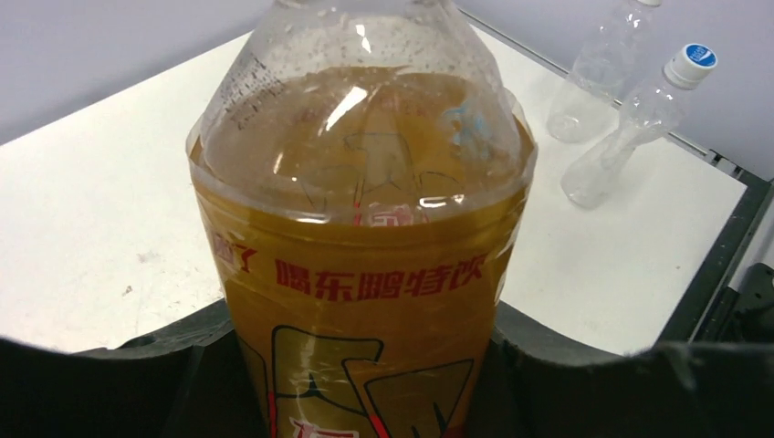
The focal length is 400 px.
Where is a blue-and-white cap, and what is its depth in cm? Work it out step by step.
Location: (691, 67)
Edge pixels: (677, 53), (703, 79)
Apparent size = √((703 − 677)² + (79 − 53)²) = 37 px
Real size ≈ 3.1 cm
Distance from the camera = focal length × real size / apparent size = 400 × 3.1 / 37 = 33.5 cm
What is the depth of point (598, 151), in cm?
45.2
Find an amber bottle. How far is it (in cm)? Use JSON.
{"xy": [360, 302], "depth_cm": 6.6}
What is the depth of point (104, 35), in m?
0.496
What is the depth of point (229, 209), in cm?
6.4
